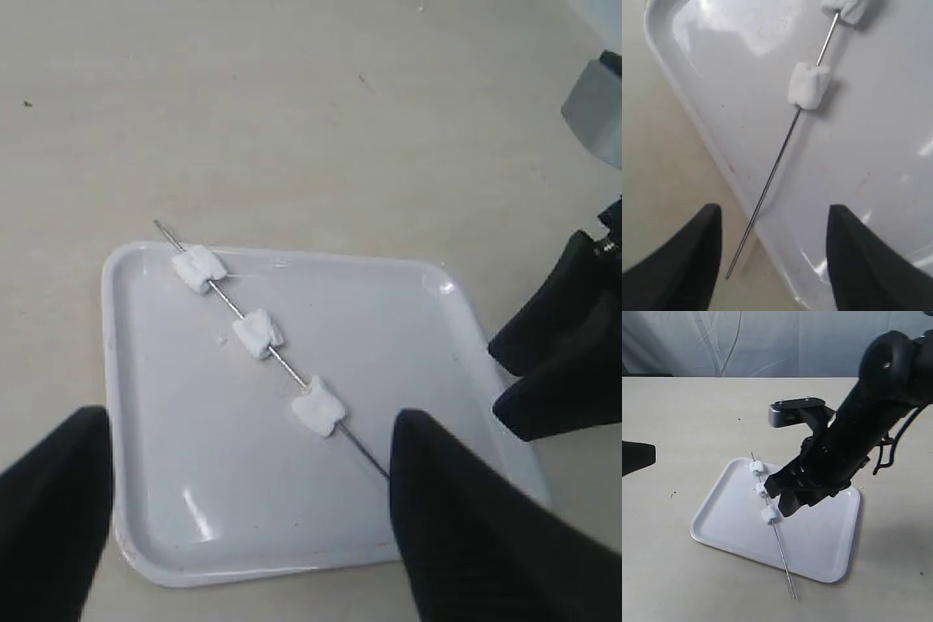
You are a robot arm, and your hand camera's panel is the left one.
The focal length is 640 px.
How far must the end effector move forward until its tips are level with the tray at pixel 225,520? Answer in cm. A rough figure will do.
~16 centimeters
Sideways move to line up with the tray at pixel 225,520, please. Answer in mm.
Left 13 millimeters
